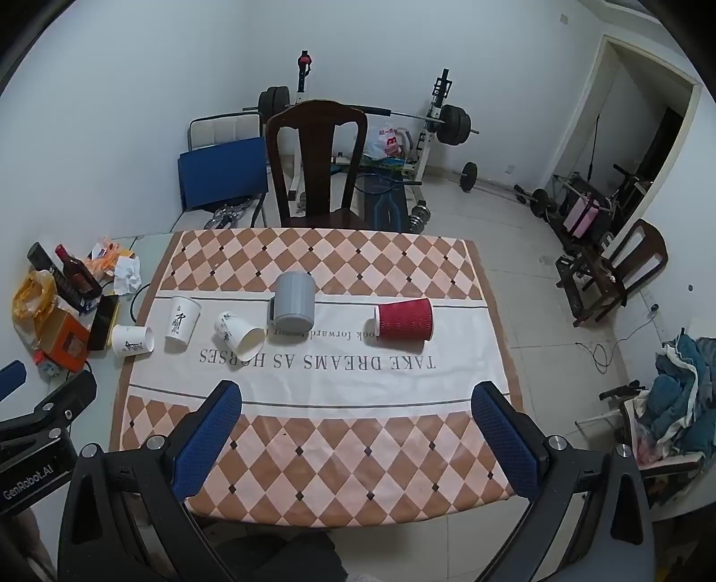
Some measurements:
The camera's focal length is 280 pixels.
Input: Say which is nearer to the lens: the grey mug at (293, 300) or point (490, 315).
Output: The nearer one is the grey mug at (293, 300).
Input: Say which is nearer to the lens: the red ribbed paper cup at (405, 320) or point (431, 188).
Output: The nearer one is the red ribbed paper cup at (405, 320).
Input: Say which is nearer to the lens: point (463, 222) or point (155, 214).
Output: The nearer one is point (155, 214).
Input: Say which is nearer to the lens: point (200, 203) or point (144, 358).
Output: The nearer one is point (144, 358).
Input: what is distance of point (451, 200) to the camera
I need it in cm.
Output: Somewhere near 215.5 cm.
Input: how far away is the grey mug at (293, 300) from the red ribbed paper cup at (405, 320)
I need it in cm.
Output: ~21.0 cm
